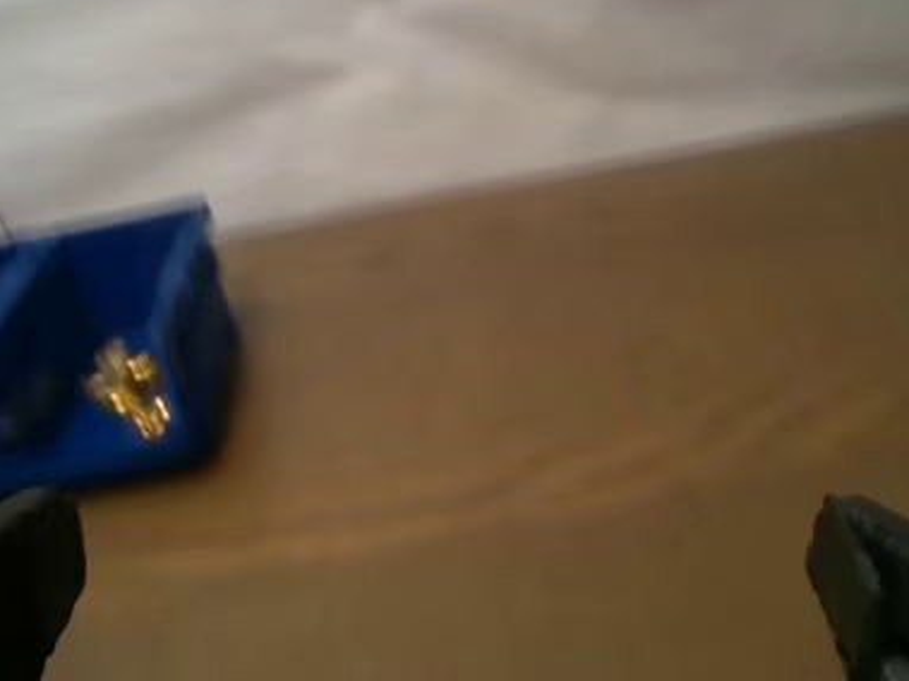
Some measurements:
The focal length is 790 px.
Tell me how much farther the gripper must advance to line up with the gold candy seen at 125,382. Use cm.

The gold candy seen at 125,382 is 26.6 cm ahead.

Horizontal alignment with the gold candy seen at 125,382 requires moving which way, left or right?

Easy: left.

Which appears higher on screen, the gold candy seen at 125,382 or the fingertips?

The gold candy seen at 125,382 is higher in the picture.

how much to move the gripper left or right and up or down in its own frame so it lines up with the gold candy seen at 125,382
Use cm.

Move 18.4 cm to the left and 18.8 cm down.

